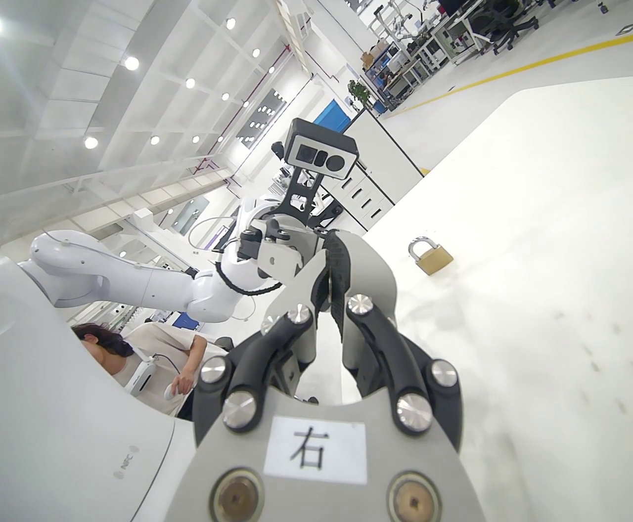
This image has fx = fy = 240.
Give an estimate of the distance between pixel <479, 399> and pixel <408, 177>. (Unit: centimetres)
177.1 cm.
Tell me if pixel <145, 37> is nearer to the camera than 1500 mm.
No.
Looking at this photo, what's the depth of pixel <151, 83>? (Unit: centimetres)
324.8 cm.
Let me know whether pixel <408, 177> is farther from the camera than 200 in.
No.
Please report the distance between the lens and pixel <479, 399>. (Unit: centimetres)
19.9 cm.
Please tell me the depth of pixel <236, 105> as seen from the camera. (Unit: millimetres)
5487 mm.
